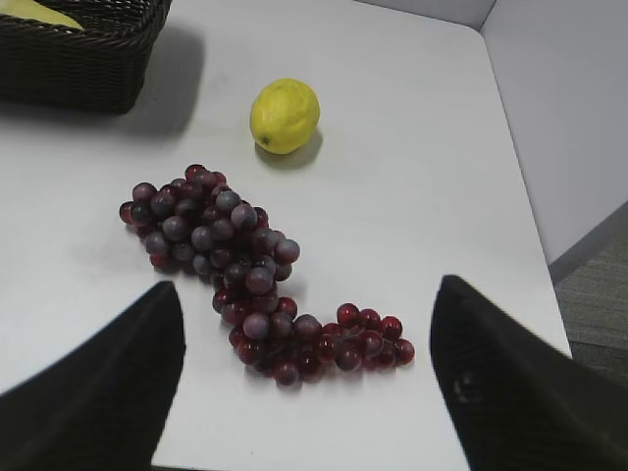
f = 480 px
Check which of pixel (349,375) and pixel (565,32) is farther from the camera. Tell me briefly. Pixel (565,32) lies farther out.
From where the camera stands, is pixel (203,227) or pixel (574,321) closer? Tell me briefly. That would be pixel (203,227).
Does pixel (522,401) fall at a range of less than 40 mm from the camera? No.
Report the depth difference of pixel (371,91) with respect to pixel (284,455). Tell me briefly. By about 246 mm.
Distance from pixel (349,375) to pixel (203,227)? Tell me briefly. The distance is about 151 mm.
